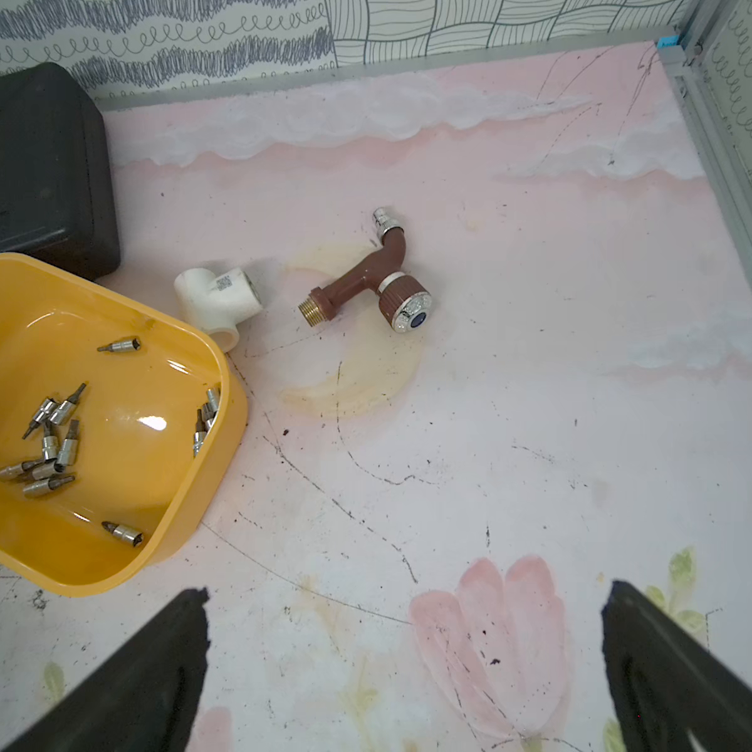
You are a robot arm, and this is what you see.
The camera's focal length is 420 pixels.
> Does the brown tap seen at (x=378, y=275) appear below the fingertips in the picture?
No.
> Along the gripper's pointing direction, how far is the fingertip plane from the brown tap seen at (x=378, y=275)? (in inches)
10.7 in.
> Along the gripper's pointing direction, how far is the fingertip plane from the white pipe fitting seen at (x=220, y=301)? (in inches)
9.8 in.
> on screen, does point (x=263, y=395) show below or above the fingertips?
Point (x=263, y=395) appears above the fingertips in the photo.
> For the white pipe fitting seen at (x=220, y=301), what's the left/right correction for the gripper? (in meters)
For the white pipe fitting seen at (x=220, y=301): 0.142 m left.
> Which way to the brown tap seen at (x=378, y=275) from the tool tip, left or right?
The brown tap seen at (x=378, y=275)? left.
